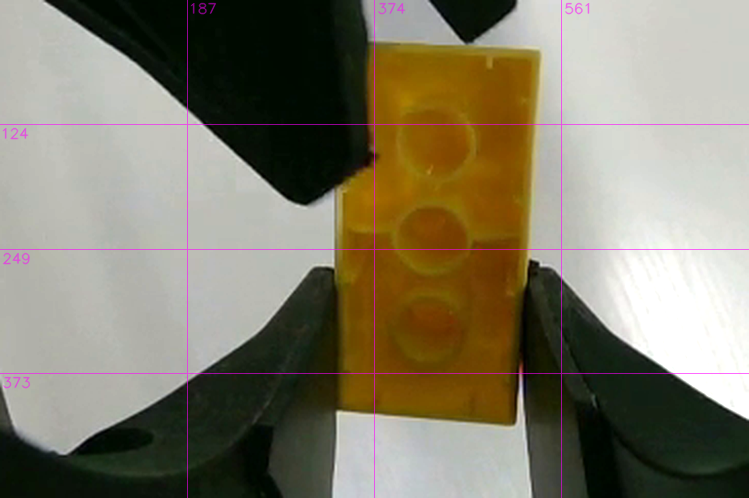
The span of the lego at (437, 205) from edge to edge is 31 millimetres.
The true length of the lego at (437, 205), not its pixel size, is 63 millimetres.
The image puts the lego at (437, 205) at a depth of 130 millimetres.
